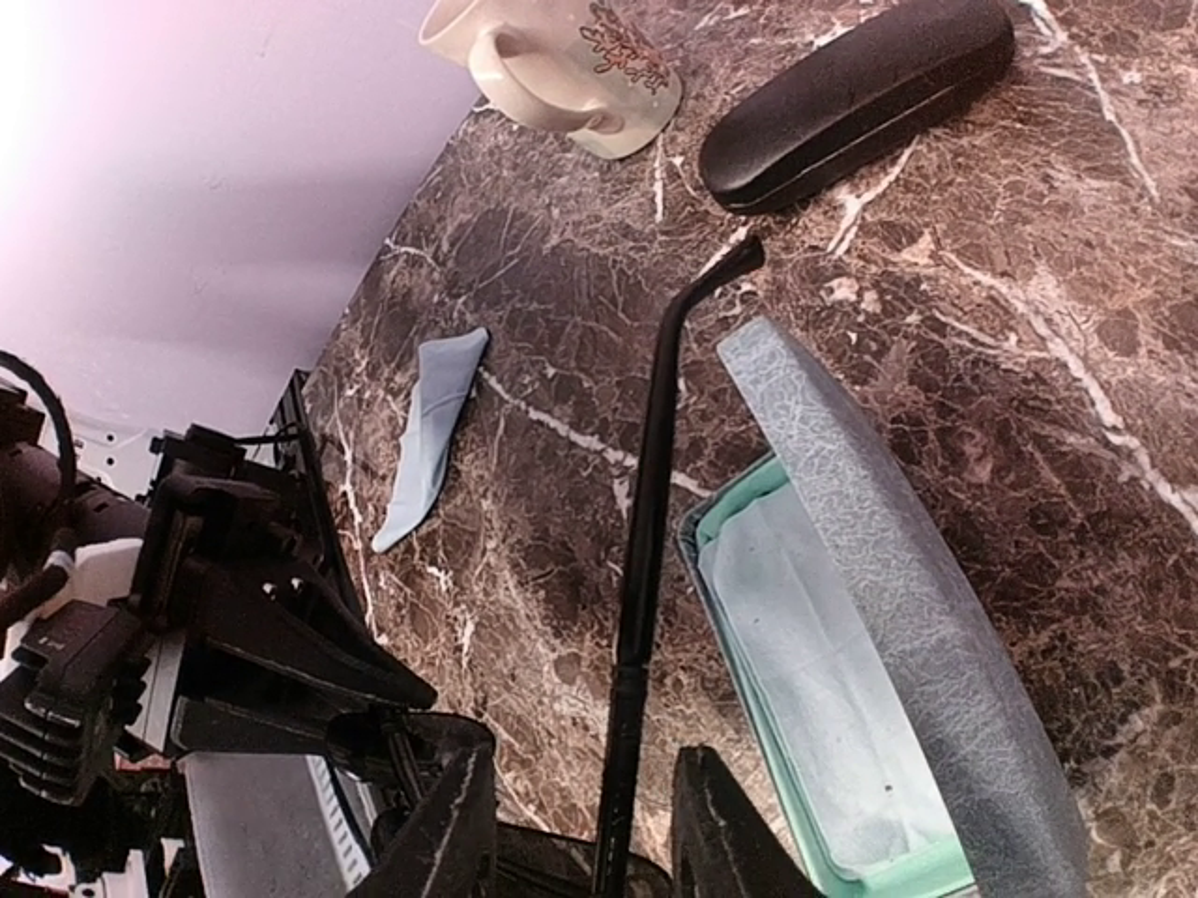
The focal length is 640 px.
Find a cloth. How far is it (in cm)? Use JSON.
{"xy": [452, 360], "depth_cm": 40.7}
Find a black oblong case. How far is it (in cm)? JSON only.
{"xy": [901, 73], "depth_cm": 20.1}
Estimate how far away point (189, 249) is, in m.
0.578
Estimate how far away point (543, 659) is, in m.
0.292
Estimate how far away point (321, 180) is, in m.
0.591
